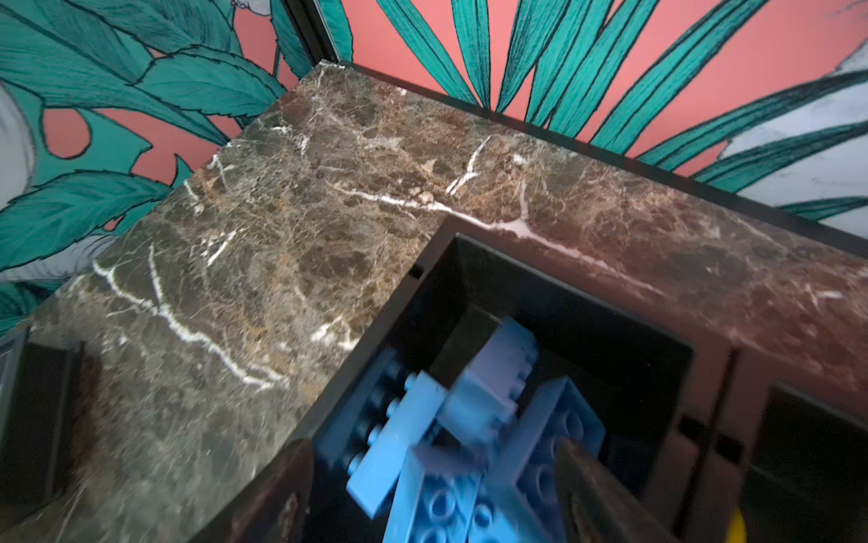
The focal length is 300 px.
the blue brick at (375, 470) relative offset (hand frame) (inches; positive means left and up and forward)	+1, -2, +1
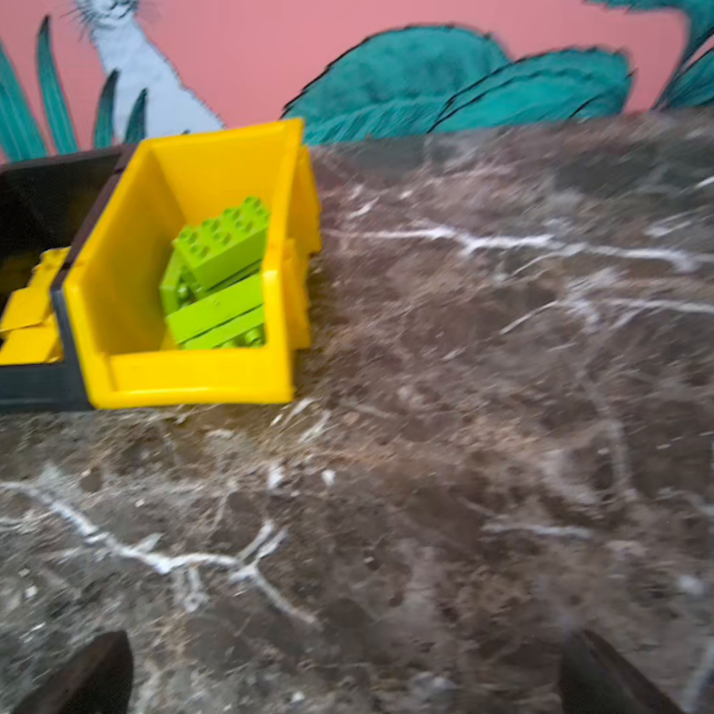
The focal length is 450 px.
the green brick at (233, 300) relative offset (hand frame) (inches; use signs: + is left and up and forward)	+3, +0, +9
